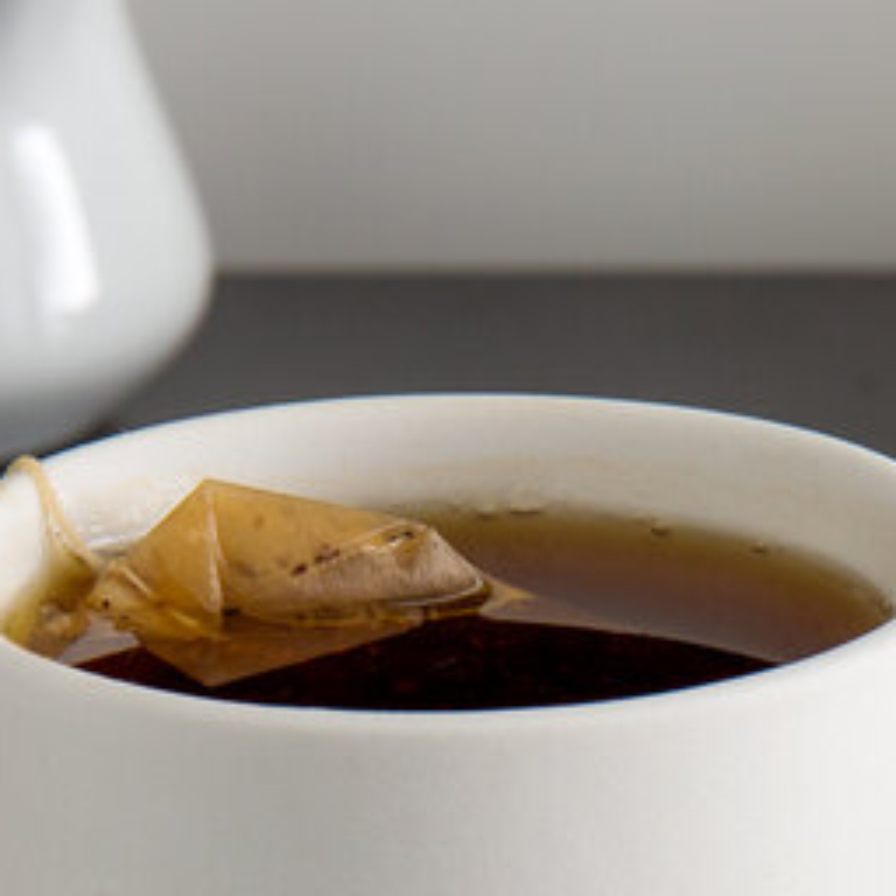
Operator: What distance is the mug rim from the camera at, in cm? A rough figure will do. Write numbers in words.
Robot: thirty-eight centimetres
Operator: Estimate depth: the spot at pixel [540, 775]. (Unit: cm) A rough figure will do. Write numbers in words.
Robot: thirty-eight centimetres
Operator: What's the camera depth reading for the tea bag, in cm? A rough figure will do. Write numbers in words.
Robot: forty-three centimetres
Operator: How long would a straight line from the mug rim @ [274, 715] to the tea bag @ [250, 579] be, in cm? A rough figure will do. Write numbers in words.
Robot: five centimetres
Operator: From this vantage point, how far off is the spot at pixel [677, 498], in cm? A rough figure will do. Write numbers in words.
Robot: forty-four centimetres
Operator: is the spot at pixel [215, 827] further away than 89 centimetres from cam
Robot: no
